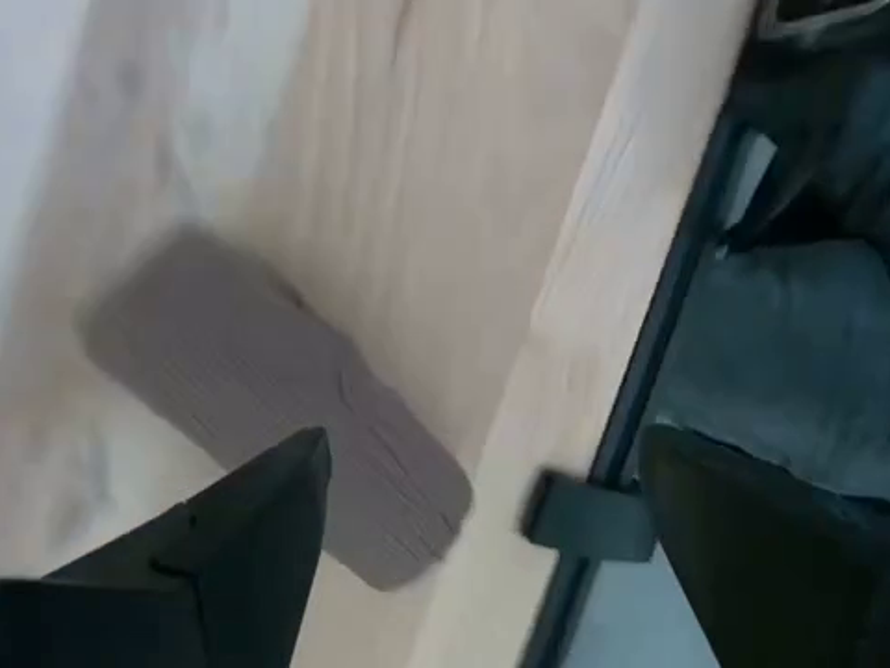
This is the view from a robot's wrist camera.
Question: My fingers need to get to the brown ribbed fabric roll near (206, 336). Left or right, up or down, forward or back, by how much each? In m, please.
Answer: left: 0.070 m, up: 0.002 m and forward: 0.053 m

